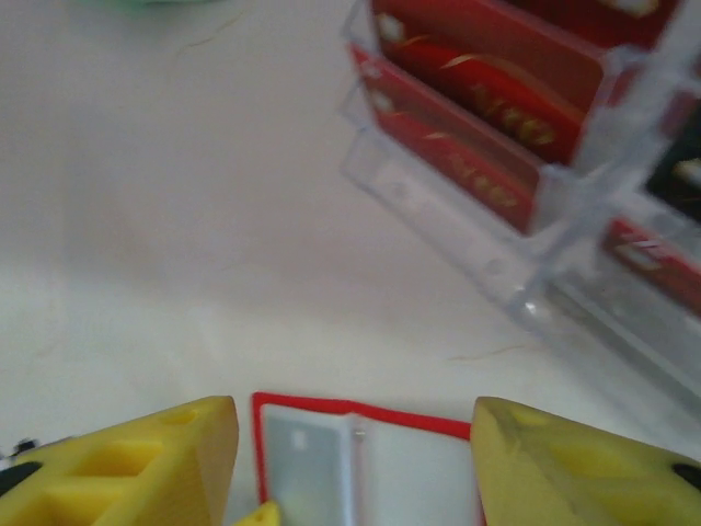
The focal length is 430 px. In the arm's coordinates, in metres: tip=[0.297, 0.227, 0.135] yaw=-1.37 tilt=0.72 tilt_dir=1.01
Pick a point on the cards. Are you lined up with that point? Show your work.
Cards: at (471, 76)
Spot straight below the gripper: (497, 338)
Offset right in the image ~ 0.012 m, ignoring height (the point only appears left of the landing spot because of the viewpoint)
Offset up in the image ~ 0.089 m
Image right, in the arm's axes = (cos(yaw), sin(yaw)) = (cos(-1.37), sin(-1.37)) = (0.199, -0.980)
Image up, in the arm's axes = (-sin(yaw), cos(yaw)) = (0.980, 0.199)
Move = offset right * image right + offset up * image up = 0.012 * (0.199, -0.980) + 0.089 * (0.980, 0.199) = (0.090, 0.006) m
New position = tip + move = (0.297, 0.227) + (0.090, 0.006) = (0.387, 0.233) m
Distance to move = sqrt(0.090**2 + 0.006**2) = 0.090 m
Lined up (within 0.02 m)? 0.090 >= 0.02, so no
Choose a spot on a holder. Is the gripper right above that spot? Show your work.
Holder: at (360, 466)
Spot straight below the gripper: (497, 338)
Offset right in the image ~ -0.073 m
Offset up in the image ~ -0.078 m
Image right, in the arm's axes = (cos(yaw), sin(yaw)) = (cos(-1.37), sin(-1.37)) = (0.199, -0.980)
Image up, in the arm's axes = (-sin(yaw), cos(yaw)) = (0.980, 0.199)
Move = offset right * image right + offset up * image up = -0.073 * (0.199, -0.980) + (-0.078) * (0.980, 0.199) = (-0.091, 0.056) m
New position = tip + move = (0.297, 0.227) + (-0.091, 0.056) = (0.206, 0.283) m
Distance to move = sqrt((-0.091)**2 + 0.056**2) = 0.107 m
Lined up (within 0.02 m)? 0.107 >= 0.02, so no
